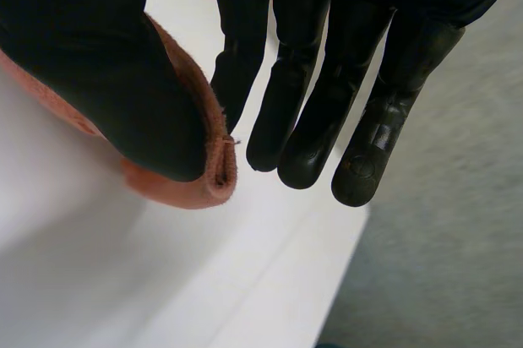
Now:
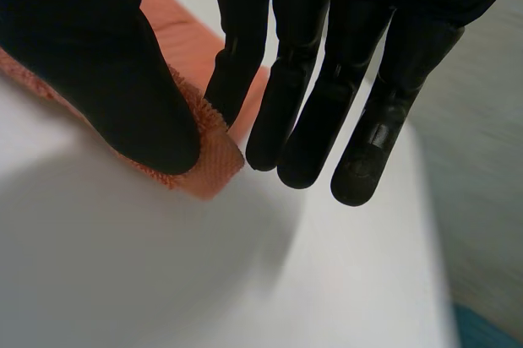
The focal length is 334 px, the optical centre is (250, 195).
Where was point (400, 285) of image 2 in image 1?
[291, 340]
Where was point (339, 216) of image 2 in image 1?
[266, 293]
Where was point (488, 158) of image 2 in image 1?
[431, 257]
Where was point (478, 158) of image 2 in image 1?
[424, 255]
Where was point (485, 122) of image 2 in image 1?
[433, 230]
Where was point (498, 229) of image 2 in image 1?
[429, 313]
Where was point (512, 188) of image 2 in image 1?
[444, 285]
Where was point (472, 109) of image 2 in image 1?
[426, 218]
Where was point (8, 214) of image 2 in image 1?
[111, 279]
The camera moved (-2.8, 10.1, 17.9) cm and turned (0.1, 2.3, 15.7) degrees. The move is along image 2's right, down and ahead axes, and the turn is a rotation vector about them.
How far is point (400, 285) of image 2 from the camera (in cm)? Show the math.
Match in image 1: (291, 340)
Lens distortion: small
Without the rotation = (291, 340) rotated by (-0.1, -2.3, -15.7) degrees = (315, 325)
Shift in x = 315 − 400 = -85 px
Pixels from centre = 315 − 250 = 65 px
Depth = (focal length × move right − pixels from centre × move ahead) ÷ shift = (334 × (-2.8) − 65 × 17.9) ÷ (-85) = (-935.2 − 1163.5) ÷ (-85) = -2098.7 ÷ (-85) = 24.7 cm
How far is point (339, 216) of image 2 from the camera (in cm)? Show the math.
Match in image 1: (266, 293)
Lens distortion: small
Without the rotation = (266, 293) rotated by (-0.1, -2.3, -15.7) degrees = (279, 287)
Shift in y = 287 − 216 = 71 px
Pixels from centre = 287 − 195 = 92 px
Depth = (focal length × move down − pixels from centre × move ahead) ÷ shift = (334 × 10.1 − 92 × 17.9) ÷ 71 = (3373.4 − 1646.8) ÷ 71 = 1726.6 ÷ 71 = 24.3 cm
